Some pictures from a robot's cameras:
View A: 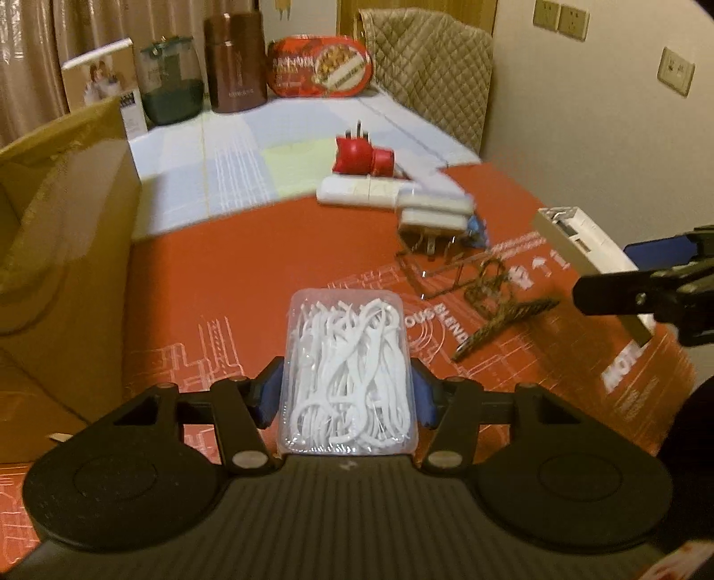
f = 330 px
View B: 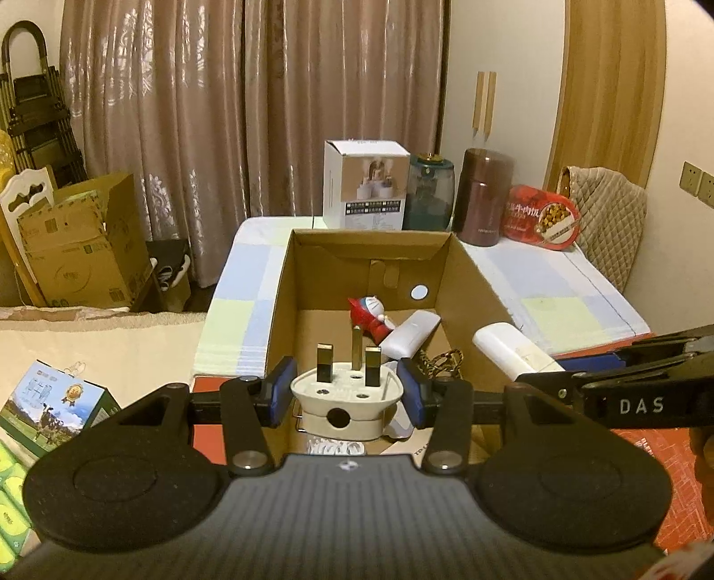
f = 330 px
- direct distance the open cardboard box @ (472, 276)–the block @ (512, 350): 0.182 m.
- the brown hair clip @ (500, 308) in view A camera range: 0.240 m.
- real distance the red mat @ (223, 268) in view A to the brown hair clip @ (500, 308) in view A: 0.229 m.
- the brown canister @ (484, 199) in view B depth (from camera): 0.628 m.
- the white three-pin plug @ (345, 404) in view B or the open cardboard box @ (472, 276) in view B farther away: The open cardboard box.
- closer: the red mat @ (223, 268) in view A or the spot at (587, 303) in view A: The spot at (587, 303) in view A.
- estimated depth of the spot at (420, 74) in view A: 0.682 m.
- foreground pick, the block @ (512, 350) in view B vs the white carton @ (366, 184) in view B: The block.
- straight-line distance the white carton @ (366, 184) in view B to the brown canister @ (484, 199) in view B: 0.249 m.
